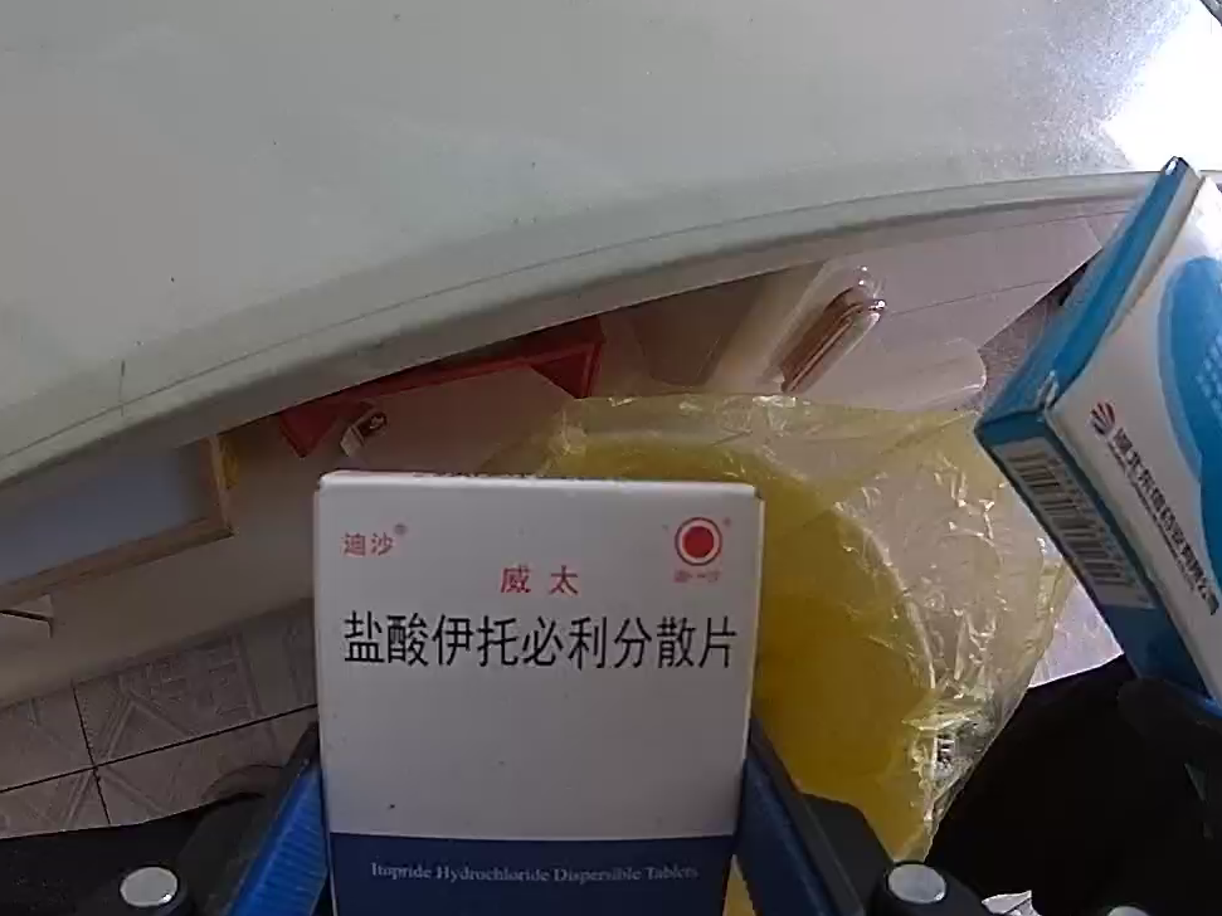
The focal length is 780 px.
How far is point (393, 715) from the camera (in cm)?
10.1
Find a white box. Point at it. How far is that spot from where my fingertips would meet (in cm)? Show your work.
Where the fingertips would meet: at (529, 740), depth ≈ 13.1 cm
White box: at (530, 654), depth ≈ 10.1 cm
Ahead = object depth − fingertip depth = 10.1 − 13.1 = -3.0 cm
Right of the fingertips ≈ 0.0 cm
Down from the fingertips ≈ -2.0 cm
Total distance = √(ahead² + right² + down²) = √((-3.0)² + 0.0² + (-2.0)²) = 3.6 cm
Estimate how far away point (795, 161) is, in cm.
17.4
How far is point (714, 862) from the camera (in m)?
0.104
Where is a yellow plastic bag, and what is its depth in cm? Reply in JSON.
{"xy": [915, 592], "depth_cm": 30.7}
